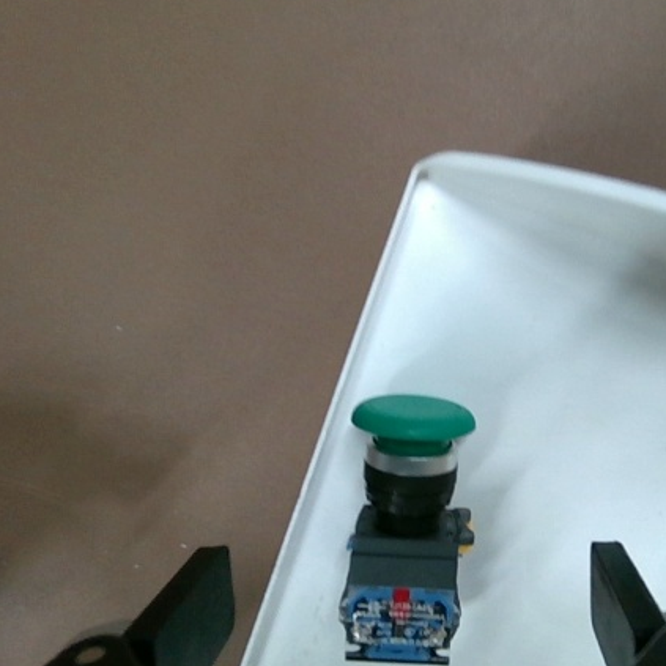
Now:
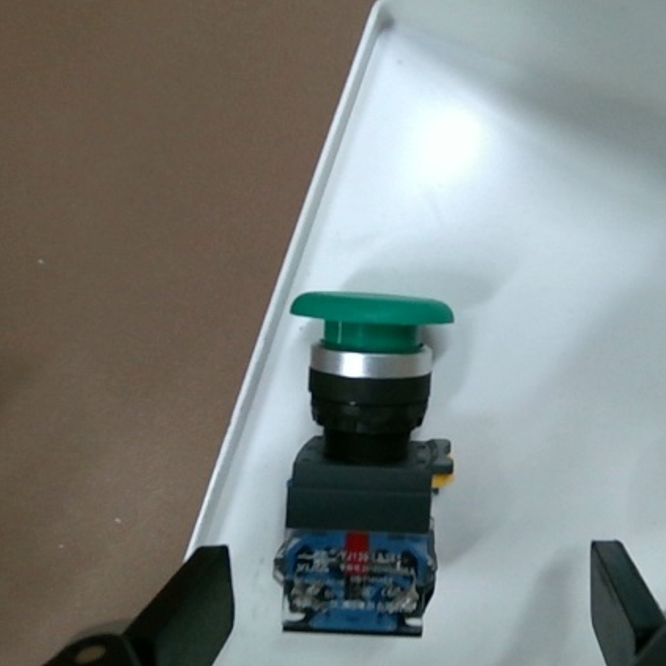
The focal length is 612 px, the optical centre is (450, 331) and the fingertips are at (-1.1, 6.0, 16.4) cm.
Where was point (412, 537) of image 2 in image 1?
[442, 591]
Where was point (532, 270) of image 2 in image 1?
[539, 374]
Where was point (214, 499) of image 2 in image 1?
[287, 555]
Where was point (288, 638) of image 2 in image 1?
[349, 665]
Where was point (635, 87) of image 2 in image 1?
[624, 237]
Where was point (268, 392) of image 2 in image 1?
[328, 468]
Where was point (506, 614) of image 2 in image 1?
[513, 645]
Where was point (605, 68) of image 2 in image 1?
[601, 224]
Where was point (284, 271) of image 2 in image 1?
[342, 376]
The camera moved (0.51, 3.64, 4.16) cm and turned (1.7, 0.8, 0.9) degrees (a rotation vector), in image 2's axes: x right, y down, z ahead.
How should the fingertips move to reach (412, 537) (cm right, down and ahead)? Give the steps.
In image 1: (442, 591)
Lens distortion: small
With the camera's turn undone = (442, 591) rotated by (-1.7, -0.8, -0.9) degrees = (438, 613)
Disparity in y = 613 − 537 = 76 px
Pixels from centre = 613 − 331 = 282 px
Depth = (focal length × move down − pixels from centre × move ahead) ÷ disparity = (612 × 3.64 − 282 × 4.16) ÷ 76 = (2227.68 − 1173.12) ÷ 76 = 1054.56 ÷ 76 = 13.9 cm
Right of the camera = (x − centre x) × depth ÷ focal length = (412 − 450) × 13.9 ÷ 612 = -0.9 cm
Down from the camera = (y − centre y) × depth ÷ focal length = (537 − 331) × 13.9 ÷ 612 = 4.7 cm
From the fingertips = (right, down, depth) − fingertips = (-0.9, 4.7, 13.9) − (-1.1, 6.0, 16.4) = (0.2, -1.3, -2.5) cm
Would closing now pinch that exact spot? maybe
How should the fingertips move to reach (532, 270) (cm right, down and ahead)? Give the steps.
In image 1: (539, 374)
Lens distortion: small
With the camera's turn undone = (539, 374) rotated by (-1.7, -0.8, -0.9) degrees = (531, 391)
Disparity in y = 391 − 270 = 121 px
Pixels from centre = 391 − 331 = 60 px
Depth = (focal length × move down − pixels from centre × move ahead) ÷ disparity = (612 × 3.64 − 60 × 4.16) ÷ 121 = (2227.68 − 249.6) ÷ 121 = 1978.08 ÷ 121 = 16.3 cm
Right of the camera = (x − centre x) × depth ÷ focal length = (532 − 450) × 16.3 ÷ 612 = 2.2 cm
Down from the camera = (y − centre y) × depth ÷ focal length = (270 − 331) × 16.3 ÷ 612 = -1.6 cm
From the fingertips = (right, down, depth) − fingertips = (2.2, -1.6, 16.3) − (-1.1, 6.0, 16.4) = (3.3, -7.6, -0.1) cm
Would closing now pinch that exact spot? no
